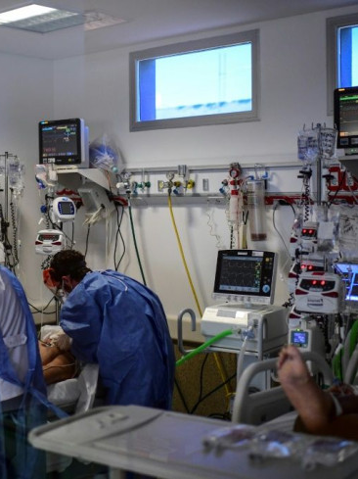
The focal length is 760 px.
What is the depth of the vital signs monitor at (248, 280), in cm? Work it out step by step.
Edges: (214, 277), (275, 277)
Actual size ≈ 29.9 cm
Apparent size = 275 − 214 = 61 px
Depth = focal length × actual size / apparent size = 760 × 29.9 / 61 = 372.5 cm
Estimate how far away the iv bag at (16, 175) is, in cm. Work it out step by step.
Edges: (15, 155), (16, 196)
Actual size ≈ 18.9 cm
Apparent size = √((16 − 15)² + (196 − 155)²) = 41 px
Depth = focal length × actual size / apparent size = 760 × 18.9 / 41 = 350.3 cm
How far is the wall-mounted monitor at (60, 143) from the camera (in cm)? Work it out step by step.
Edges: (38, 143), (88, 143)
Actual size ≈ 28.6 cm
Apparent size = 88 − 38 = 50 px
Depth = focal length × actual size / apparent size = 760 × 28.6 / 50 = 434.7 cm
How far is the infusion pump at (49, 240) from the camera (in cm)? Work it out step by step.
Edges: (34, 242), (67, 242)
Actual size ≈ 15.4 cm
Apparent size = 67 − 34 = 33 px
Depth = focal length × actual size / apparent size = 760 × 15.4 / 33 = 354.7 cm
